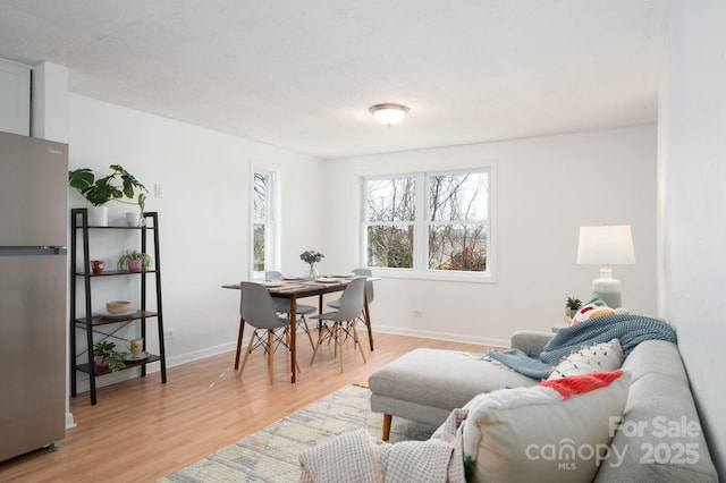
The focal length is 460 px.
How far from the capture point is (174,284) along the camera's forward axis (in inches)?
178

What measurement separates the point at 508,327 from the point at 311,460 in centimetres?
451

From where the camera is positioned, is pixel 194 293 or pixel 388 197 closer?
pixel 194 293

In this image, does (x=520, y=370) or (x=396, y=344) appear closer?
(x=520, y=370)

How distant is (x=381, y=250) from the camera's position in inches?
254

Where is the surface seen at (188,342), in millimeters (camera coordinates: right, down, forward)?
(-1779, 1037, 4688)

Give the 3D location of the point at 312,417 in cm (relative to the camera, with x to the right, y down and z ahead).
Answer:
(-35, 122, 318)

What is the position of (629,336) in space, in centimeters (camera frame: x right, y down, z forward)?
(126, 45, 218)

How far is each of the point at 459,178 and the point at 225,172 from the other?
287 centimetres

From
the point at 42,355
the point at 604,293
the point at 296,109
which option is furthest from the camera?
the point at 296,109

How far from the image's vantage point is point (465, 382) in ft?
8.06

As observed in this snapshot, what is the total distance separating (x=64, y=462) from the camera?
2594 mm

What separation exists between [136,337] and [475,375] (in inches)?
124

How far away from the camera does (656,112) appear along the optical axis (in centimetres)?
418

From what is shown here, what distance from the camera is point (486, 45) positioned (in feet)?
9.04

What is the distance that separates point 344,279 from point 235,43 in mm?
2842

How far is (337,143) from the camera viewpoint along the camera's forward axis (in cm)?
562

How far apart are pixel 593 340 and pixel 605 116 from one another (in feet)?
9.16

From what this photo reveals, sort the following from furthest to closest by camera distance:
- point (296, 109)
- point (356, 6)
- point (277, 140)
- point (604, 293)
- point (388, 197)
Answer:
point (388, 197), point (277, 140), point (296, 109), point (604, 293), point (356, 6)

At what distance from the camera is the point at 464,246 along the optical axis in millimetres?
5824

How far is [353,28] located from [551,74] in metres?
1.55

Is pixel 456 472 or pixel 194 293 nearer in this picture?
pixel 456 472

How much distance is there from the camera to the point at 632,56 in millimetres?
2932
